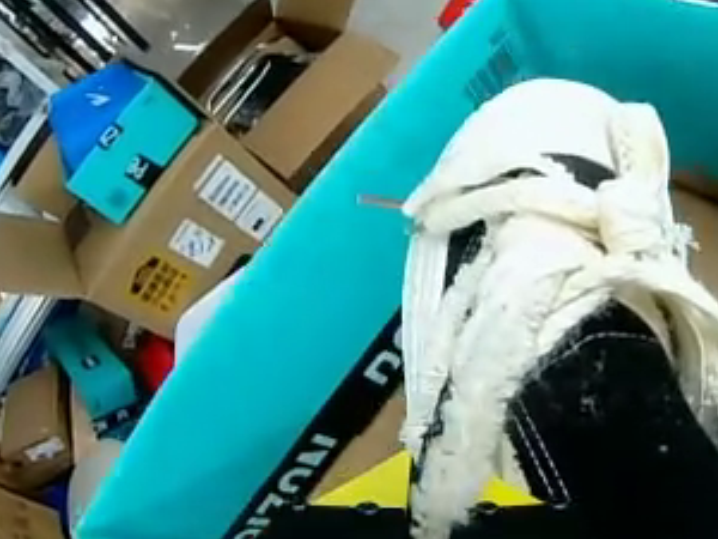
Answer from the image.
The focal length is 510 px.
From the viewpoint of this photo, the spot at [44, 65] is 1.74 m away.
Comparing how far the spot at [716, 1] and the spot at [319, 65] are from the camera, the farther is the spot at [319, 65].
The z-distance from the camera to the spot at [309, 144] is 1.31 m.
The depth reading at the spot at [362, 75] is 1.31 m.
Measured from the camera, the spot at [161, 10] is 3.65 m away.
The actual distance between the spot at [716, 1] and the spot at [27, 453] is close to 1.55 m.
